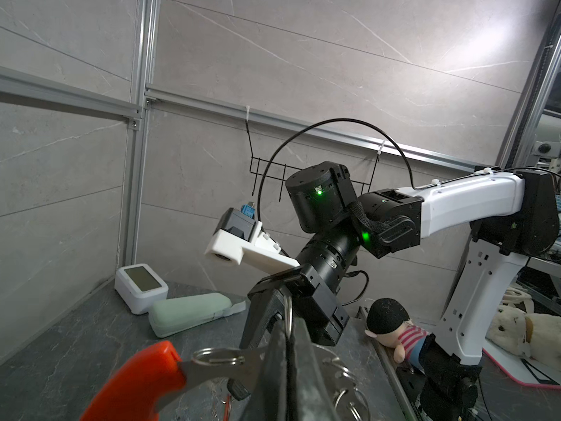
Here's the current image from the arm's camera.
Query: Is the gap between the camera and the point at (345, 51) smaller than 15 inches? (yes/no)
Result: no
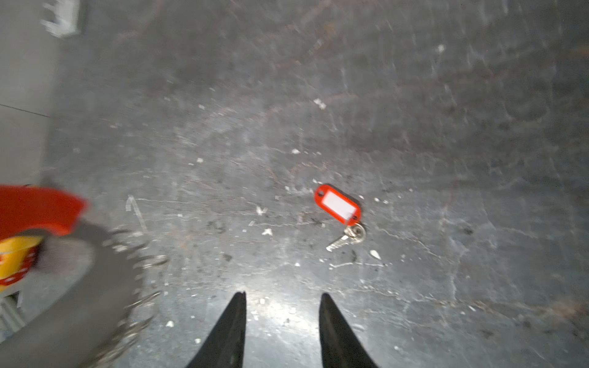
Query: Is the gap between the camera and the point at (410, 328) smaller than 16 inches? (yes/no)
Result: yes
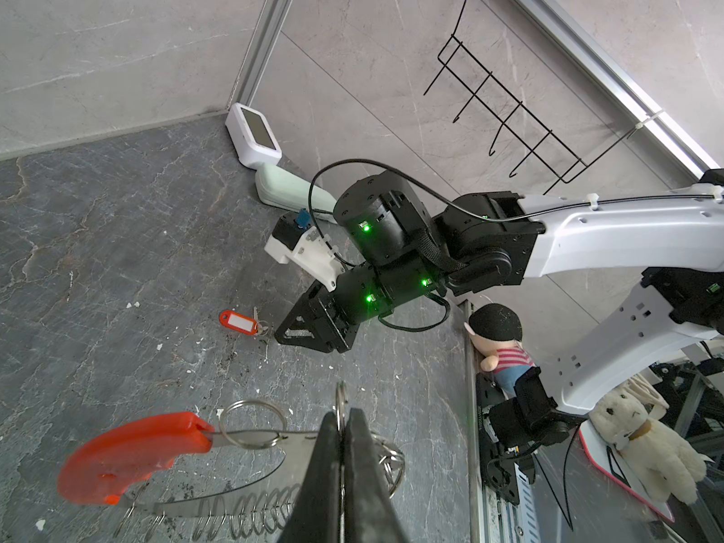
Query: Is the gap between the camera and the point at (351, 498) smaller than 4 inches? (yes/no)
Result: yes
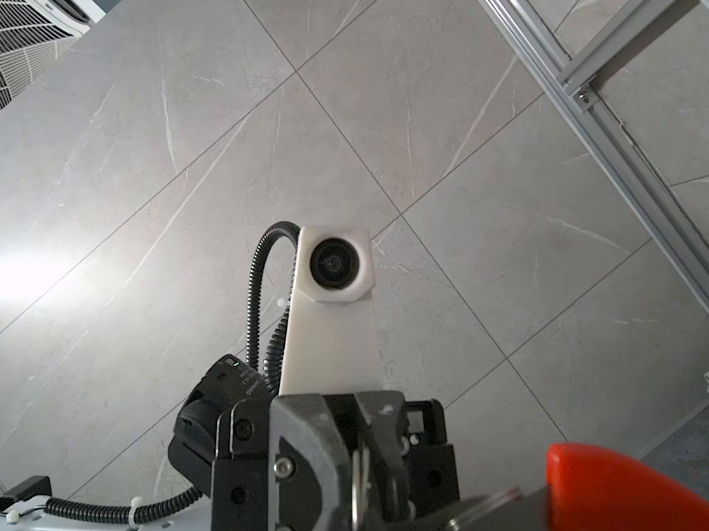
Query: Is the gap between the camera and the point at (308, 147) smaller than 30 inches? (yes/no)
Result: yes
